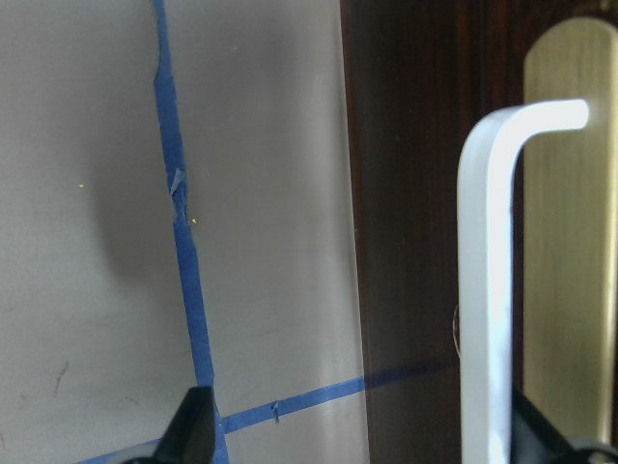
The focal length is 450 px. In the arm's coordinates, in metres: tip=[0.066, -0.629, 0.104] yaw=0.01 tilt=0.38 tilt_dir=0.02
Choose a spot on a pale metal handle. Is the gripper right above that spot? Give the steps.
Pale metal handle: at (483, 291)
Where the gripper would land: (264, 313)
Gap right in the image ≈ 0.023 m
Gap up in the image ≈ 0.045 m
Image right, in the arm's axes = (cos(yaw), sin(yaw)) = (cos(0.01), sin(0.01)) = (1.000, 0.010)
Image up, in the arm's axes = (-sin(yaw), cos(yaw)) = (-0.010, 1.000)
Move = gap right * image right + gap up * image up = 0.023 * (1.000, 0.010) + 0.045 * (-0.010, 1.000) = (0.023, 0.045) m
New position = tip + move = (0.066, -0.629) + (0.023, 0.045) = (0.089, -0.584) m
Length of the move = sqrt(0.023^2 + 0.045^2) = 0.051 m
Lined up (within 0.02 m)? 0.051 >= 0.02, so no
